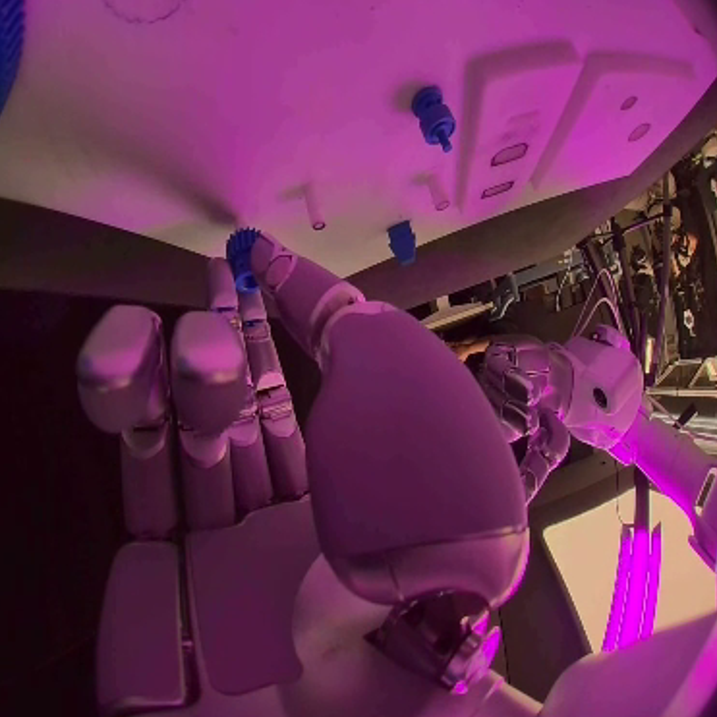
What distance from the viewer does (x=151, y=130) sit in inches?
2.17

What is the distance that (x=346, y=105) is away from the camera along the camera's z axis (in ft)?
0.27

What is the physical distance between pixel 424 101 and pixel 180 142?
0.307 ft

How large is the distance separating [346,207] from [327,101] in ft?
0.24

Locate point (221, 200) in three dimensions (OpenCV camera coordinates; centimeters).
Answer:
(-6.4, -6.1, 10.3)

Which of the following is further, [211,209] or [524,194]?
[524,194]

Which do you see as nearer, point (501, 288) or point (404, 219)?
point (404, 219)

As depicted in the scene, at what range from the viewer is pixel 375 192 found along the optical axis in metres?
0.14

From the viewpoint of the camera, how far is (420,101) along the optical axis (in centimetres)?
8.3

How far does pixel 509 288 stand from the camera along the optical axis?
1.26 metres

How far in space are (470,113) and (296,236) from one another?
0.390 feet

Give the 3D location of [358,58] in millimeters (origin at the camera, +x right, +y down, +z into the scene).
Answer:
(3, -78, 64)

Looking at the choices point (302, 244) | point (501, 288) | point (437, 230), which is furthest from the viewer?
point (501, 288)

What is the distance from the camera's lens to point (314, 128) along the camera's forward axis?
8.7 cm

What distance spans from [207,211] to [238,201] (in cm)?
1.6

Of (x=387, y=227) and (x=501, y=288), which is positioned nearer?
(x=387, y=227)

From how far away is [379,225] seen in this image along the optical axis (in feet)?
0.60

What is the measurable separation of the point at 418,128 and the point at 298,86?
60 millimetres

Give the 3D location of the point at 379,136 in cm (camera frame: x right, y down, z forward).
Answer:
(1.2, -7.9, 10.1)

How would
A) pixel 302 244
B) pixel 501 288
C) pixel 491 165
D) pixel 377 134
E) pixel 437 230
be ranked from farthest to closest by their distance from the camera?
pixel 501 288 → pixel 437 230 → pixel 302 244 → pixel 491 165 → pixel 377 134

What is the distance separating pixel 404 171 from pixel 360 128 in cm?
4.4

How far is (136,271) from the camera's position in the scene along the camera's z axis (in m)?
0.13

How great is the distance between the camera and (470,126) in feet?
0.33
